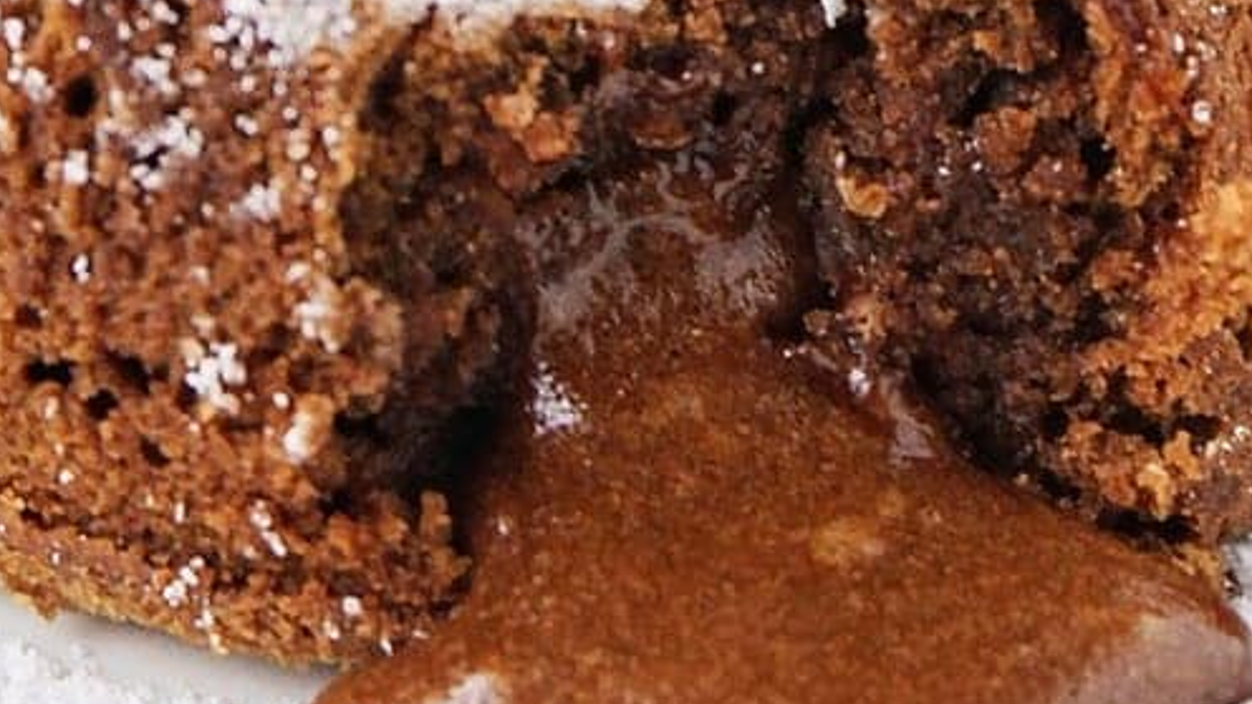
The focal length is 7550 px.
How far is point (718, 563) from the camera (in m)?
0.33
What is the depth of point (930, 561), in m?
0.33
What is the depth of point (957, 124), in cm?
33.4
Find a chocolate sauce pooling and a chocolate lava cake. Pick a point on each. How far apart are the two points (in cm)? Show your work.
Chocolate sauce pooling: pixel (748, 599), depth ≈ 32.2 cm
Chocolate lava cake: pixel (528, 1), depth ≈ 32.8 cm
Difference in the image plane ≈ 2.7 cm
Depth difference = 32.8 - 32.2 = 0.6 cm
Total distance = sqrt(difference in the image plane^2 + depth difference^2) = sqrt(2.7^2 + 0.6^2) = 2.8 cm
